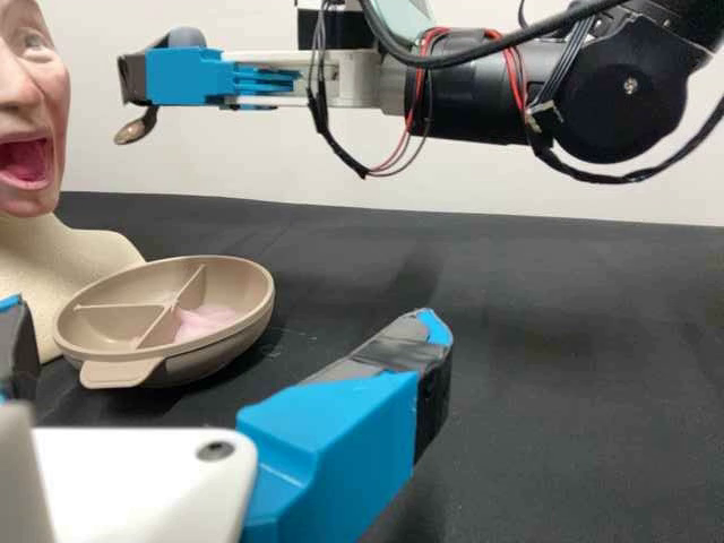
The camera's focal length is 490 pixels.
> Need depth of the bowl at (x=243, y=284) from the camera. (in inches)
approximately 19.0 inches
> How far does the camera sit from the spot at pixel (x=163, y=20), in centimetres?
approximately 72.7 centimetres
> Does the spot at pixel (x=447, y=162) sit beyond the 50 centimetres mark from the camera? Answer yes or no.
yes
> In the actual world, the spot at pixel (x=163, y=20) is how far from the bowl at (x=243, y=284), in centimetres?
approximately 48.3 centimetres
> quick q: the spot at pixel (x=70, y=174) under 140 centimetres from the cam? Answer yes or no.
yes
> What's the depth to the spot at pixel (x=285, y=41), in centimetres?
approximately 68.0 centimetres
